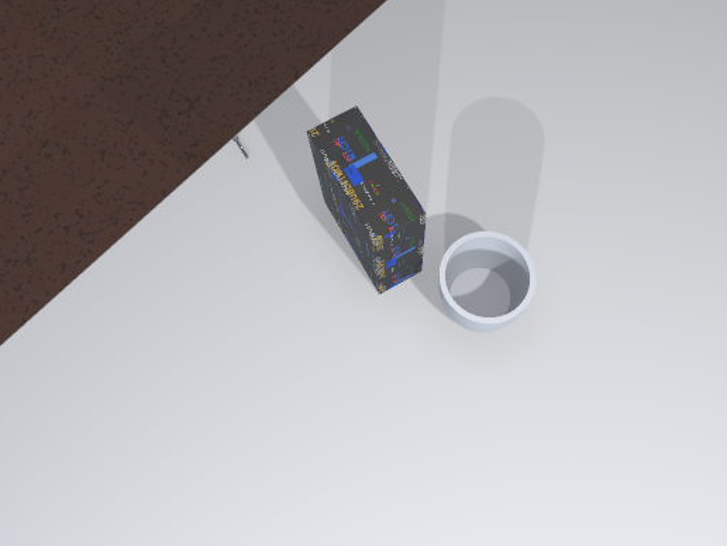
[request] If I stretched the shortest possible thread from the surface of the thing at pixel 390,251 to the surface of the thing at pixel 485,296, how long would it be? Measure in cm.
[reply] 1.7cm
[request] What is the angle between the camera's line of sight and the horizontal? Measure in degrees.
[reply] 72°
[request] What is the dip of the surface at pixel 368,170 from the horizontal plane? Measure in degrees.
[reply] 0°
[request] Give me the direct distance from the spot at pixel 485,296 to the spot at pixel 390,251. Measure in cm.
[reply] 11.6cm
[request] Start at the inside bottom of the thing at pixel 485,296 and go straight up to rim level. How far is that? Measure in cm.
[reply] 5.7cm
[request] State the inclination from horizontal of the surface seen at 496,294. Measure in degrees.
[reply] 0°
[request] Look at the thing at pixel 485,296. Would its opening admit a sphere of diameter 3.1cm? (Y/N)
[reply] Y
